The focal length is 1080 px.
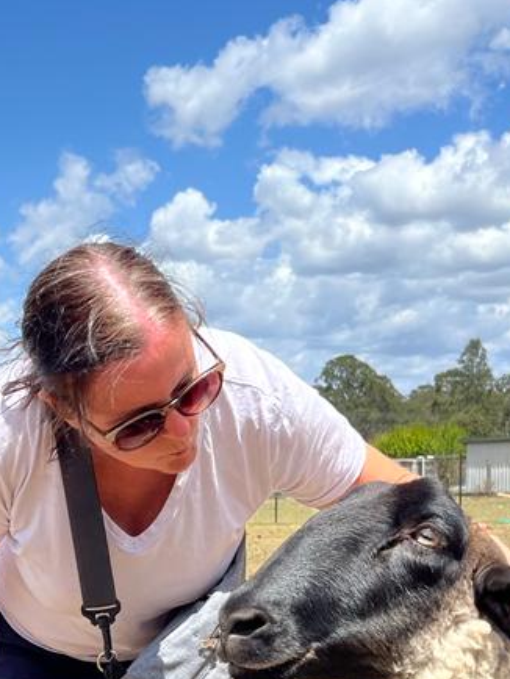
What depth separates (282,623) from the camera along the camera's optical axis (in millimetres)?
2194

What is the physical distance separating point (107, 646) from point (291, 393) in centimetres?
76

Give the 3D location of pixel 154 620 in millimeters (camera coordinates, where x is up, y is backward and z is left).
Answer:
(-712, -2669, 253)

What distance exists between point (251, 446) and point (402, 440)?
193ft

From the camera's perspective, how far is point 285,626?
2.19 meters

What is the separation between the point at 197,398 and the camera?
2.32m

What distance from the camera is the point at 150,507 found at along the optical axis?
2.57 m

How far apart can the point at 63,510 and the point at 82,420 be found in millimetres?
307

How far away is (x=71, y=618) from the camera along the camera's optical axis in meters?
2.55

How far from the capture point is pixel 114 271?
7.50 ft

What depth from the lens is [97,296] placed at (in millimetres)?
2217

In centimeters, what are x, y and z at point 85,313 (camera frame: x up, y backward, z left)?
(5, -220, 34)

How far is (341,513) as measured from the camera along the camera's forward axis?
2.44m

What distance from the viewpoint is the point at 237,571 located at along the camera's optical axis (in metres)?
2.90

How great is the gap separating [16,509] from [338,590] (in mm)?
776

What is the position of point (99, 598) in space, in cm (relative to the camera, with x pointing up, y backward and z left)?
(-60, -244, 36)

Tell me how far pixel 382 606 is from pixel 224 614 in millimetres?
344

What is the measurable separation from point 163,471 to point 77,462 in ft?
0.65
